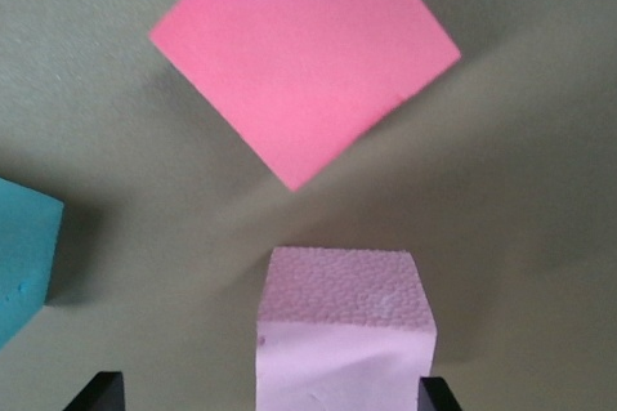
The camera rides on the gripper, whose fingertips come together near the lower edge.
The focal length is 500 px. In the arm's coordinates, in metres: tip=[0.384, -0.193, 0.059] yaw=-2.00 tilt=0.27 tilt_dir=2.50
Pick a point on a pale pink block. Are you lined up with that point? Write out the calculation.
Pale pink block: pixel (339, 376)
Spot straight below the gripper: (274, 381)
Offset right in the image ≈ 0.022 m
Offset up in the image ≈ 0.001 m
Image right, in the arm's axes = (cos(yaw), sin(yaw)) = (cos(-2.00), sin(-2.00)) = (-0.416, -0.909)
Image up, in the arm's axes = (-sin(yaw), cos(yaw)) = (0.909, -0.416)
Move = offset right · image right + offset up · image up = 0.022 · (-0.416, -0.909) + 0.001 · (0.909, -0.416) = (-0.008, -0.020) m
New position = tip + move = (0.384, -0.193) + (-0.008, -0.020) = (0.376, -0.213) m
Distance to move = √((-0.008)² + (-0.020)²) = 0.022 m
Lined up (within 0.02 m)? 0.022 ≥ 0.02, so no
